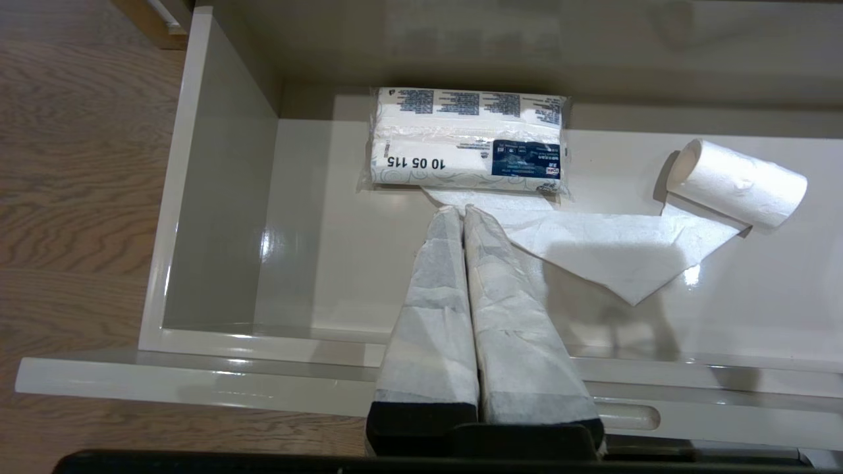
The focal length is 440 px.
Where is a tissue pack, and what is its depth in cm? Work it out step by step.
Location: (468, 141)
Edges: (369, 137), (564, 143)
Apparent size = √((564 − 369)² + (143 − 137)²) = 195 px
True size ≈ 19.4 cm
Depth = focal length × true size / apparent size = 440 × 19.4 / 195 = 43.8 cm
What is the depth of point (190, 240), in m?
0.33
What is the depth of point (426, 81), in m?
0.46
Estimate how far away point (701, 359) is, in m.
0.42
